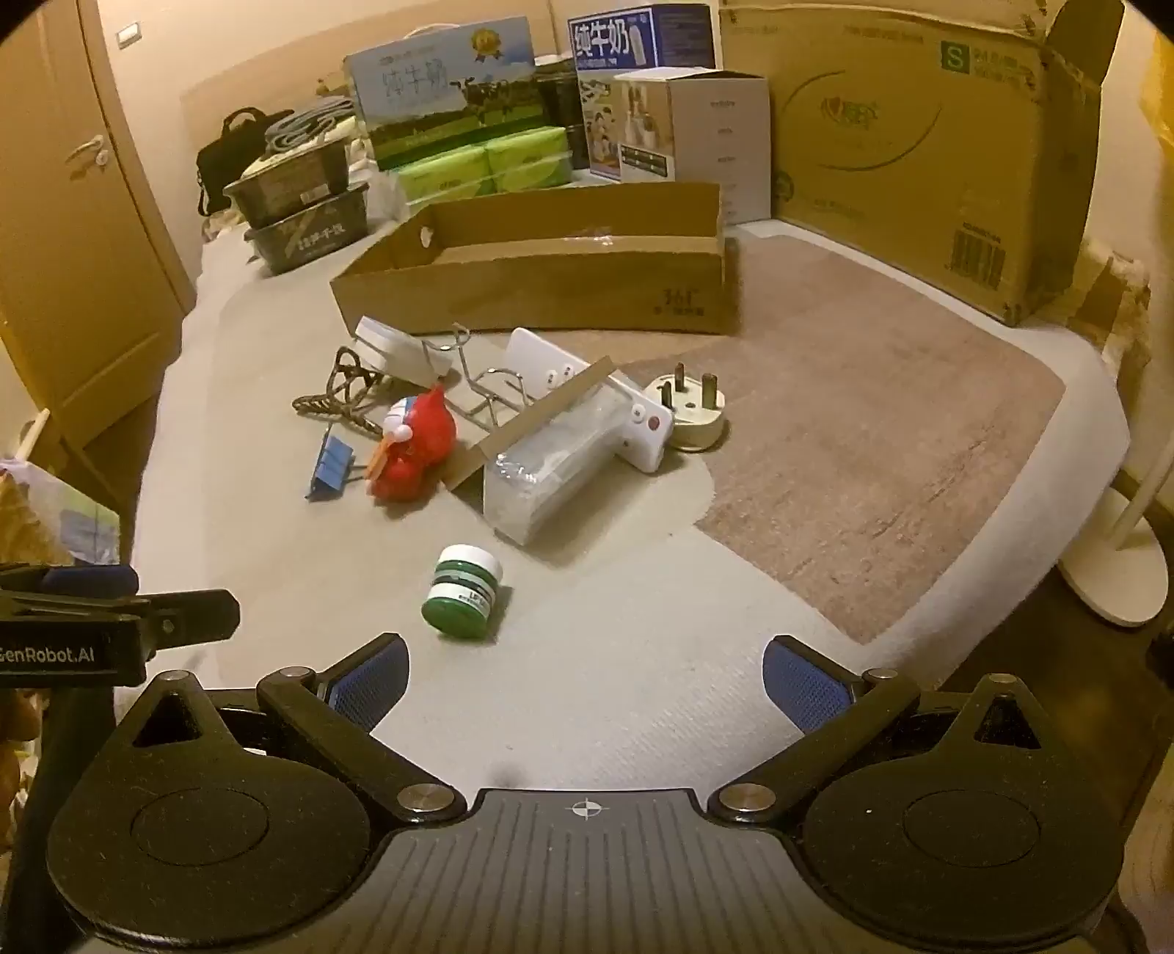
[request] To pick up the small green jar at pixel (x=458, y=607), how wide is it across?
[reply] Approximately 2.9 cm
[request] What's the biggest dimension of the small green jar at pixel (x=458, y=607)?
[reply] Approximately 4.2 cm
